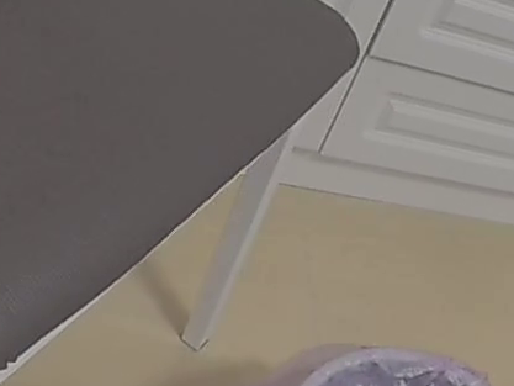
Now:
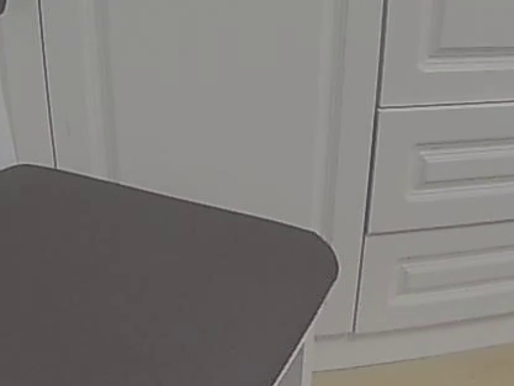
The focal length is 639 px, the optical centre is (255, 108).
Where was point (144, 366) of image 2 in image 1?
[132, 85]
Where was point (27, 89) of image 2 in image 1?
out of view
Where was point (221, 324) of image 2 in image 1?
[226, 67]
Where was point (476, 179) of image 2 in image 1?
[494, 38]
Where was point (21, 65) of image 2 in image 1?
out of view
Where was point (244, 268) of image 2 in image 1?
[261, 22]
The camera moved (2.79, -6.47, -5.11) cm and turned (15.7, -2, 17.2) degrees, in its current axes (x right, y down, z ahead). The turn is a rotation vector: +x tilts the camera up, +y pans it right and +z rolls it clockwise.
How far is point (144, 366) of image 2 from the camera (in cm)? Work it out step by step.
Same point in image 1: (132, 85)
Lens distortion: too large to triangulate
Depth by eye ≈ 38.0 cm
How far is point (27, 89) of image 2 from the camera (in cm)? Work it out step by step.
Same point in image 1: out of view, so can't triangulate
Depth by eye ≈ 72.2 cm
